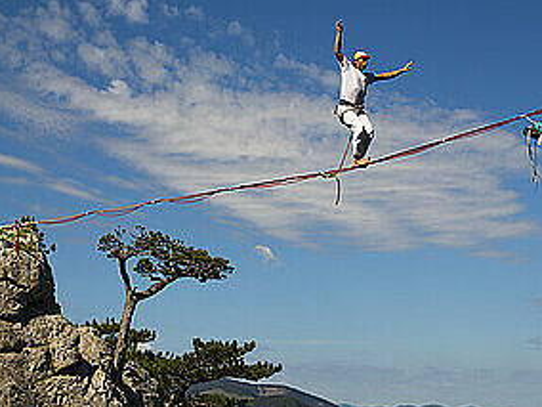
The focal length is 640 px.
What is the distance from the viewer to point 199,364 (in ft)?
74.4

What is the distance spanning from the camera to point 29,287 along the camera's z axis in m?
19.2

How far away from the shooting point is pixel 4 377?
17.5 metres

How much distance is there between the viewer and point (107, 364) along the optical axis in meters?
19.7

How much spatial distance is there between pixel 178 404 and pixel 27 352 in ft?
23.1

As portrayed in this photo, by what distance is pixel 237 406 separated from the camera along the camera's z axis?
896 inches

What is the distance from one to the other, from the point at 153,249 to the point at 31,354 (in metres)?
4.89

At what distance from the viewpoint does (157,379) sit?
2339 cm

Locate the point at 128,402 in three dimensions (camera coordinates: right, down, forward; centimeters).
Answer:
(-456, 642, 2048)

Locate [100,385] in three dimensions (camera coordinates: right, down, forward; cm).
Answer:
(-497, 532, 1862)

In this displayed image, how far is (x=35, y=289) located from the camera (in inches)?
763

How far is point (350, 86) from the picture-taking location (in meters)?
10.8

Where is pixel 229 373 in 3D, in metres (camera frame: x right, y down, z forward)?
(-1.46, 6.14, 22.77)

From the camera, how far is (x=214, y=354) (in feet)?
73.7
